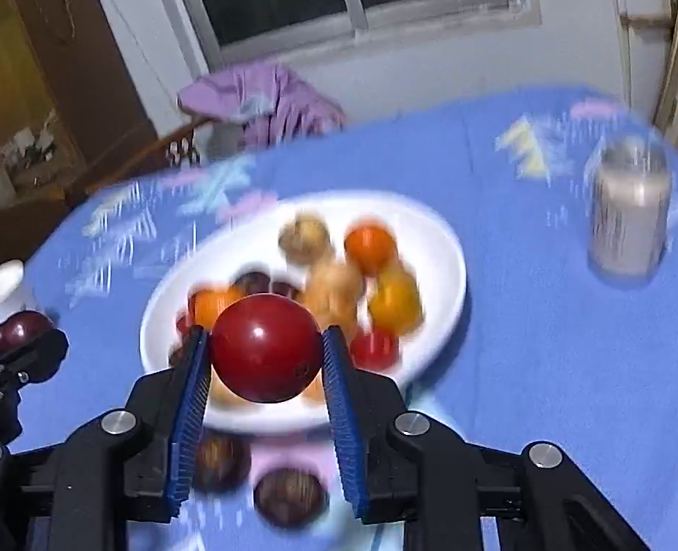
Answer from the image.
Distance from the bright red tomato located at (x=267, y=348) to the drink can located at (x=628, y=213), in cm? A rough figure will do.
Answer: I get 27cm.
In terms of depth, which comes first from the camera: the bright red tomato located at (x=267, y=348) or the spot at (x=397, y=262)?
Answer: Going with the bright red tomato located at (x=267, y=348).
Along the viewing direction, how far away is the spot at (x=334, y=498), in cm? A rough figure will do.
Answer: Somewhere near 24cm.
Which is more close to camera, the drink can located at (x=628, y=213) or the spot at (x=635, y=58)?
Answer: The drink can located at (x=628, y=213) is in front.
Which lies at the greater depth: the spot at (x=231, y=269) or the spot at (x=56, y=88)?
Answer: The spot at (x=56, y=88) lies farther out.
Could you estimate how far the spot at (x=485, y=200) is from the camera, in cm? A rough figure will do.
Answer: About 42cm from the camera.
